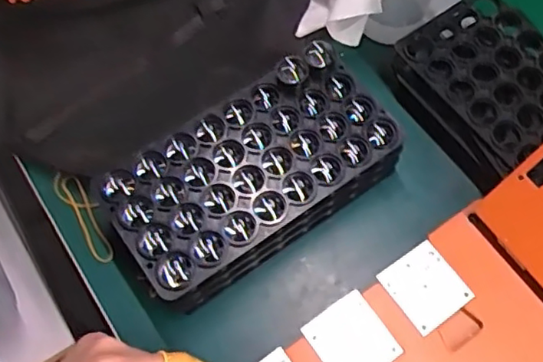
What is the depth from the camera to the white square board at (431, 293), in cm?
38.0
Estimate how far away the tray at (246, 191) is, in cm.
41.0
